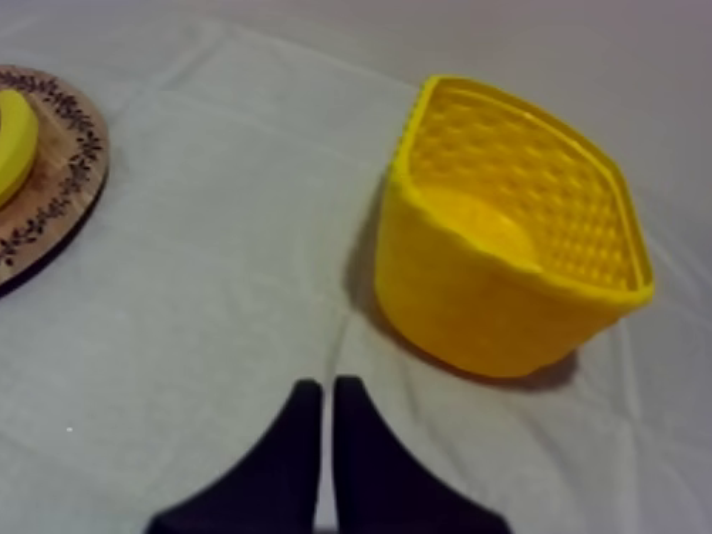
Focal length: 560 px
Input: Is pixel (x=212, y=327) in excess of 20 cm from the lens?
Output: yes
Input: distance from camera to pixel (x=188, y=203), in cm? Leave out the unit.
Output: 37.8
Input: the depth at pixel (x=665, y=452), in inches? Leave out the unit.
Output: 14.0
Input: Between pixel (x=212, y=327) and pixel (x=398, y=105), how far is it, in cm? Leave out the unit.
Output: 35.6
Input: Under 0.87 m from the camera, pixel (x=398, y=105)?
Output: yes
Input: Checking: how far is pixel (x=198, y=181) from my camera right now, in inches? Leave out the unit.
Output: 15.6
